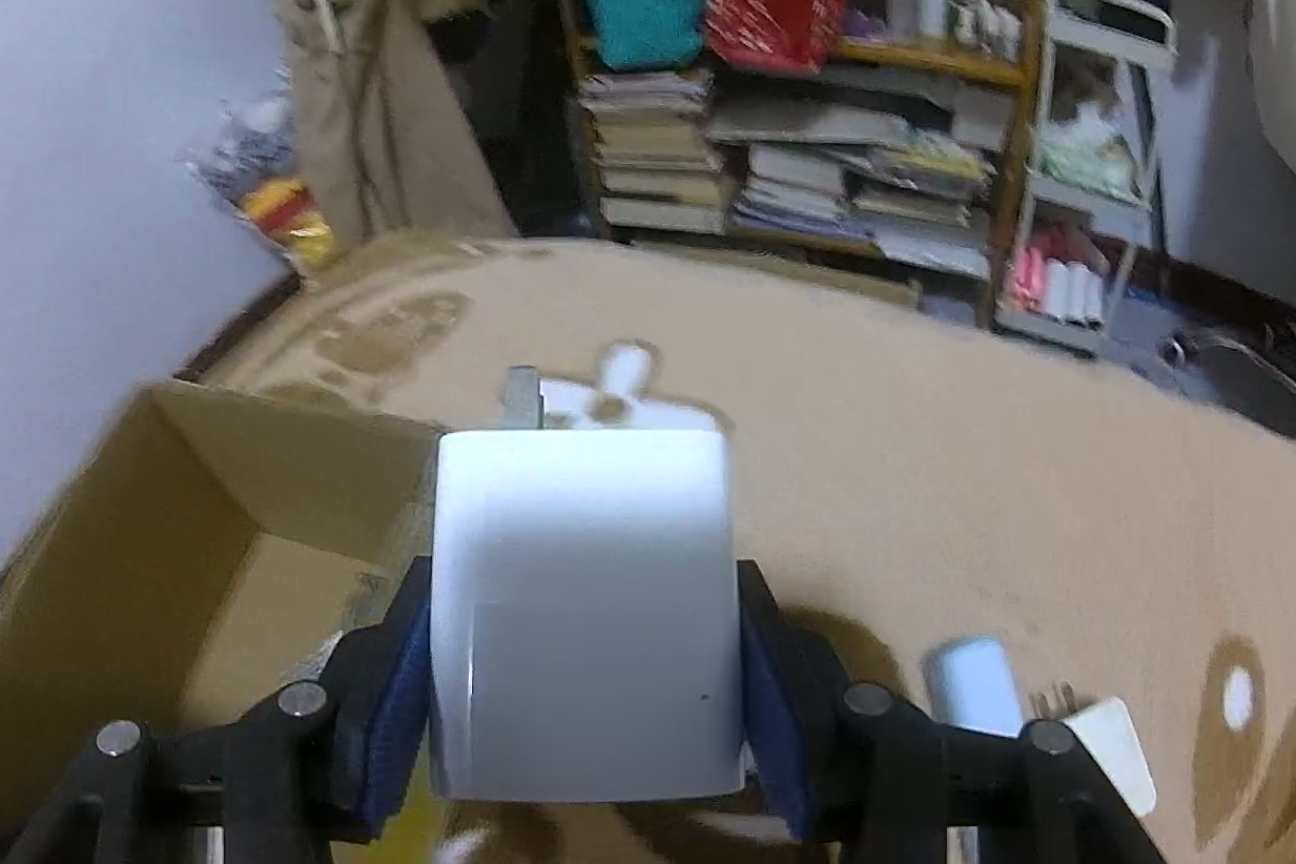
1. Check whether the width of the white charger block is under 3 in. Reply YES or NO.
YES.
2. camera to the cluttered shelf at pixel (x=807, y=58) distance pls
Answer in inches. Just the number.
27.2
3. From the camera's point of view, is the white charger block or the box farther away?
box
